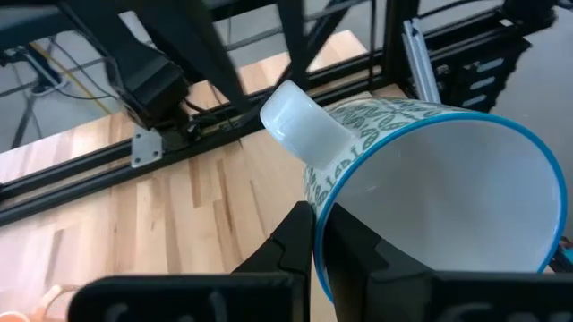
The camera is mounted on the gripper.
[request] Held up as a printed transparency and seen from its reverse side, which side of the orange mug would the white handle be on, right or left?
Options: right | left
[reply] left
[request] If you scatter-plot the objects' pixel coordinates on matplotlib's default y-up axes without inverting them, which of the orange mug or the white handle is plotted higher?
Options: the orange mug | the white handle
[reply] the orange mug
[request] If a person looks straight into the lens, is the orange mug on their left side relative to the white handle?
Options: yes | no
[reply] no
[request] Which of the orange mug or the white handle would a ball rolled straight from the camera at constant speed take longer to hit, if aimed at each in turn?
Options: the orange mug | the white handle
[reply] the orange mug
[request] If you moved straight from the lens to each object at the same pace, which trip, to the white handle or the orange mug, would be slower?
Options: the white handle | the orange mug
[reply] the orange mug
